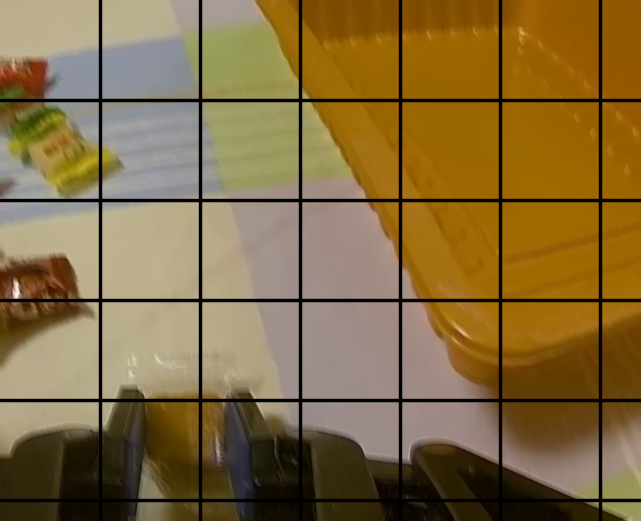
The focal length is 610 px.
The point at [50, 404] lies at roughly 174 millimeters from the camera.
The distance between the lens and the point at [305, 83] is 191 millimeters.
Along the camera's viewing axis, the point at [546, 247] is 230 millimeters out.
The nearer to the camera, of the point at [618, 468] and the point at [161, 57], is the point at [618, 468].
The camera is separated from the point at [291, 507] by 94 millimeters.
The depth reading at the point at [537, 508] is 78 millimeters.
